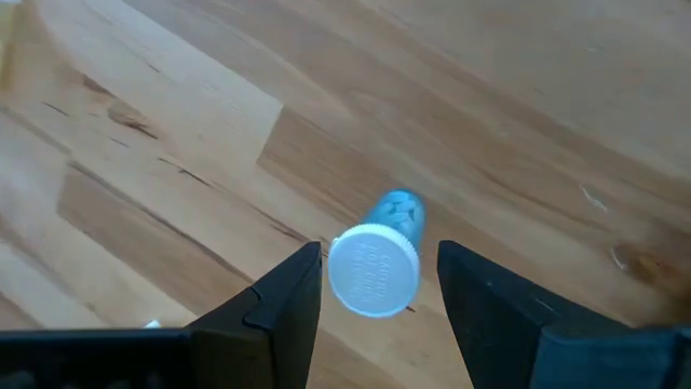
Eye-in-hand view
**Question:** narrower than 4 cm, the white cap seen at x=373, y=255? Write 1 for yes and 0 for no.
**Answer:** 1

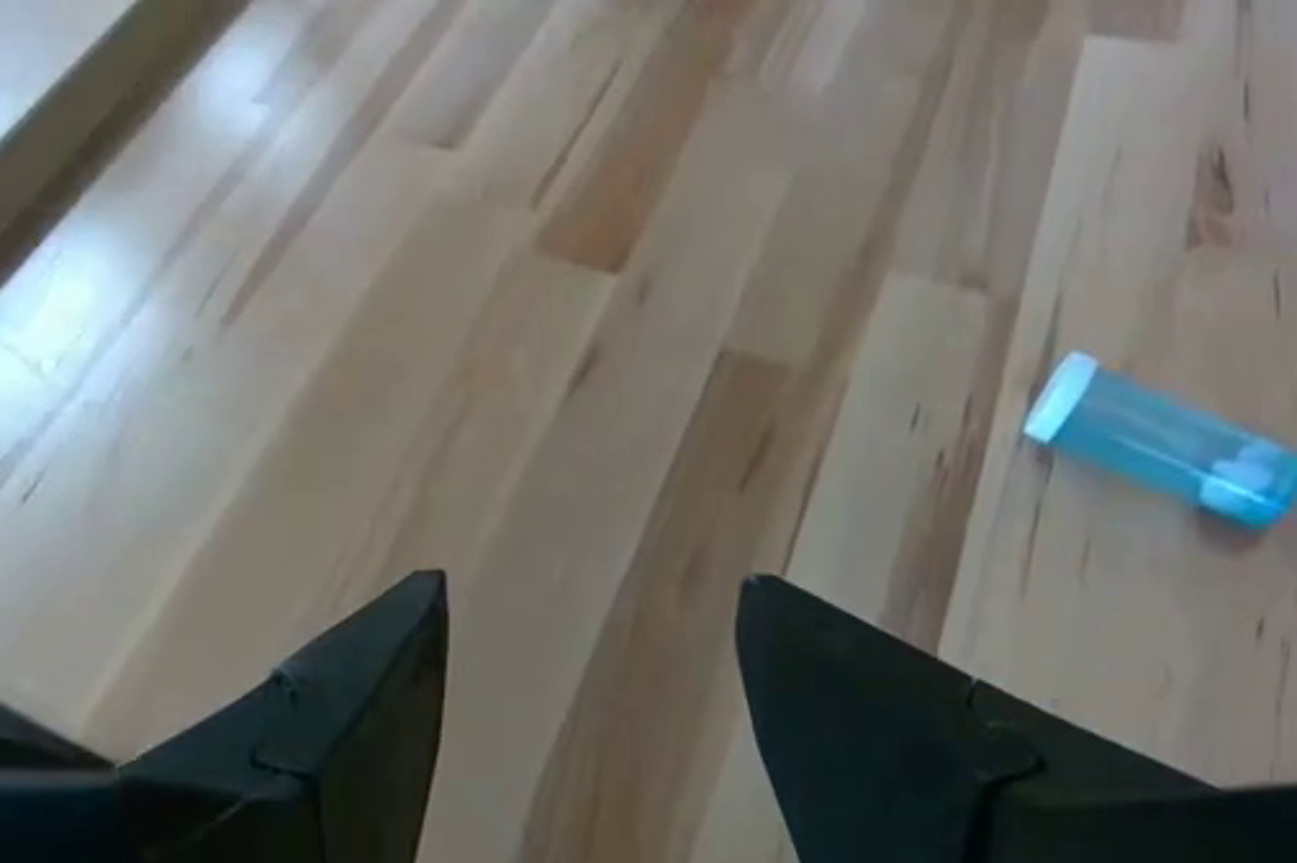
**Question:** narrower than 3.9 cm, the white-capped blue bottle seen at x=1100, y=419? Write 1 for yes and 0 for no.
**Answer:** 1

